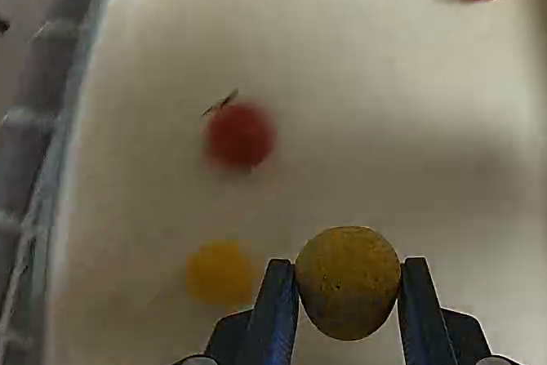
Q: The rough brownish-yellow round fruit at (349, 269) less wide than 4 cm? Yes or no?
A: Yes.
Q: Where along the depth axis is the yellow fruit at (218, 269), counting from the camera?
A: It's roughly 14.4 cm from the lens.
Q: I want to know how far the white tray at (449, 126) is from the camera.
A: That's 18.1 cm.
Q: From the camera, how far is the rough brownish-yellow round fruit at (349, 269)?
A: I'd say 10.8 cm.
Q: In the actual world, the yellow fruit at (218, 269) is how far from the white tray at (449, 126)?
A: Straight line: 9.5 cm.
